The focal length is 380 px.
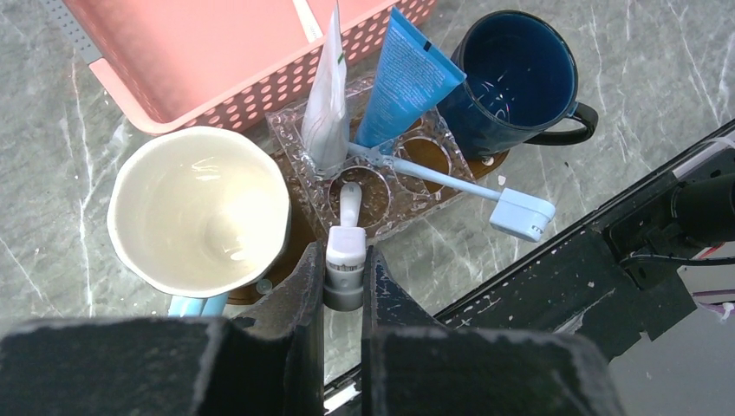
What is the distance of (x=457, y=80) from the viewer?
0.174 meters

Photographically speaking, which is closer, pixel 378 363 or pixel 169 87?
pixel 378 363

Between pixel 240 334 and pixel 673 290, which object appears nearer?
pixel 240 334

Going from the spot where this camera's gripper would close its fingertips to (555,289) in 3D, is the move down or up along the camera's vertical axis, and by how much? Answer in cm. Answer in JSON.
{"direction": "down", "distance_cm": 5.6}

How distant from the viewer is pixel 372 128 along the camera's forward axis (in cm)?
24.1

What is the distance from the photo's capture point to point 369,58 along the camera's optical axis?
0.362 m

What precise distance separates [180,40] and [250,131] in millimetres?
104

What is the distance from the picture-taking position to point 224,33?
0.338m

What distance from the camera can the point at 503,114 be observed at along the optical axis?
1.095 feet

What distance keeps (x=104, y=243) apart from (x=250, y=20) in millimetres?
231

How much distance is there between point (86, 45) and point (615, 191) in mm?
469

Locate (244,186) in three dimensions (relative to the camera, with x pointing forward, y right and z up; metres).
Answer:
(0.214, -0.070, 0.014)

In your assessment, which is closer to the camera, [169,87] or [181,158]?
[181,158]

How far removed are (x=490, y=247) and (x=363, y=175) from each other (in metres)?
0.176

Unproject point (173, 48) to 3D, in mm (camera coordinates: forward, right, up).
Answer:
(328, -171, 144)

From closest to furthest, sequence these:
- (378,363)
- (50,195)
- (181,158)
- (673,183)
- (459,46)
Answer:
(378,363)
(181,158)
(459,46)
(50,195)
(673,183)

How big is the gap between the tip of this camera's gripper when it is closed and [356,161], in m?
0.093

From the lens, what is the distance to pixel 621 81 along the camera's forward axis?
412 millimetres

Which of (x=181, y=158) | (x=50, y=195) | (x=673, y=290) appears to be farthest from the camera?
(x=673, y=290)

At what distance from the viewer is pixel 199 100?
0.323m

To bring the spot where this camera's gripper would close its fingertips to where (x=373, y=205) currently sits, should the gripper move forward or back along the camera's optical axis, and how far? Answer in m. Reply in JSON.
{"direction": "forward", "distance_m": 0.078}

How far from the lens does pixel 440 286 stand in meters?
0.333

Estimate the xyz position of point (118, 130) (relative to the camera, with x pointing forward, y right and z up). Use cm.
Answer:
(31.0, -20.7, 6.7)

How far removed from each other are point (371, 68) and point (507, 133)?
0.163 meters

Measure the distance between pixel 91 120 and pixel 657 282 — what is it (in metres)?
0.535

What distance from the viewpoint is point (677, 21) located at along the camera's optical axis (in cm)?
44.4

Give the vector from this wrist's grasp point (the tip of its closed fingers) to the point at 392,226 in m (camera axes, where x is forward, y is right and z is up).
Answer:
(0.084, 0.022, 0.007)
